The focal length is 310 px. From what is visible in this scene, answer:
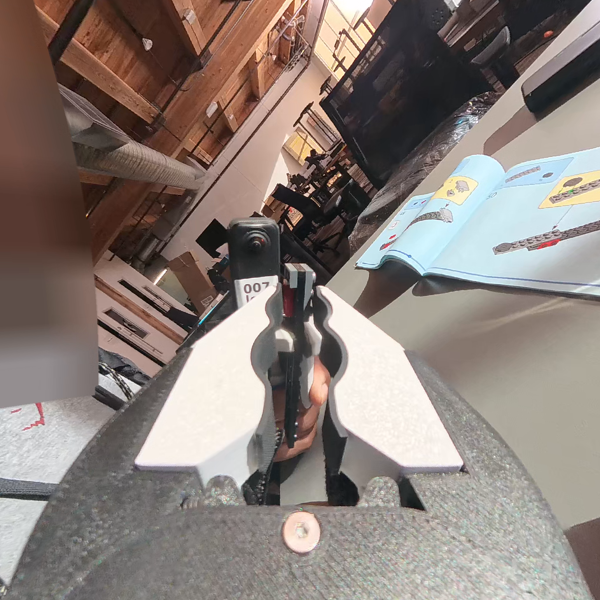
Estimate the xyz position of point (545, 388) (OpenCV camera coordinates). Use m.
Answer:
(0.118, 0.043, 0.147)

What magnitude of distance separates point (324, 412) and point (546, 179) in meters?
0.262

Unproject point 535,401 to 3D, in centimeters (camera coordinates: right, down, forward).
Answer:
(11.3, 5.0, 14.6)

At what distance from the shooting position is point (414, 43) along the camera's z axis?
109.7 centimetres

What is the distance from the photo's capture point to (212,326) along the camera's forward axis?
6.023 feet

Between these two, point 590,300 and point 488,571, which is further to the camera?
point 590,300

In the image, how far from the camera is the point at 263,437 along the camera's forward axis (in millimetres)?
70

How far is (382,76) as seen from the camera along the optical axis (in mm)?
1196

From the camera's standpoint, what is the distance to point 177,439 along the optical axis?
0.219ft

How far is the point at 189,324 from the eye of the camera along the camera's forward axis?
9.590 ft

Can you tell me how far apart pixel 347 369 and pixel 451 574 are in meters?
0.049

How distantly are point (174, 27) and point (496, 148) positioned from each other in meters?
5.526

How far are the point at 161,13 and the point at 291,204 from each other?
290.9cm

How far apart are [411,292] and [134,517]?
0.285m

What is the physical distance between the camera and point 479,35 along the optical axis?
1.128 m

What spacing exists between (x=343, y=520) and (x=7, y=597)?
2.01 inches

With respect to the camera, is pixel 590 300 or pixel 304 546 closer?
pixel 304 546

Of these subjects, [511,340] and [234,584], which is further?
[511,340]

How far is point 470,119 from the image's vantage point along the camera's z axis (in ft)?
2.918

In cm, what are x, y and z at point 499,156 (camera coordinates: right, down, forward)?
(21.4, -15.2, 34.4)

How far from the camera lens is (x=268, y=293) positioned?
123 mm
